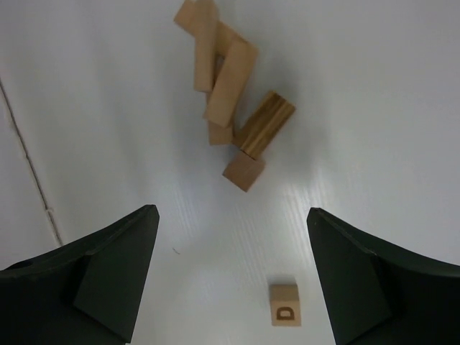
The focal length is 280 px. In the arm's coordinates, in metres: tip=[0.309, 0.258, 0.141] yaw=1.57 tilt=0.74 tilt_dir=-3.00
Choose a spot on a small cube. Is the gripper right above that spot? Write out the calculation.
Small cube: pixel (244, 172)
Where the gripper would land: (247, 182)
Offset right in the picture ≈ -0.003 m
Offset up in the picture ≈ 0.010 m
Picture right, in the arm's axes = (cos(yaw), sin(yaw)) = (cos(1.57), sin(1.57)) = (0.001, 1.000)
Picture up, in the arm's axes = (-sin(yaw), cos(yaw)) = (-1.000, 0.001)
Move = offset right × picture right + offset up × picture up = -0.003 × (0.001, 1.000) + 0.010 × (-1.000, 0.001) = (-0.010, -0.003) m
New position = tip + move = (0.309, 0.258) + (-0.010, -0.003) = (0.299, 0.255) m
Distance to move = √((-0.010)² + (-0.003)²) = 0.010 m
Lined up (within 0.02 m)? 0.010 < 0.02, so yes
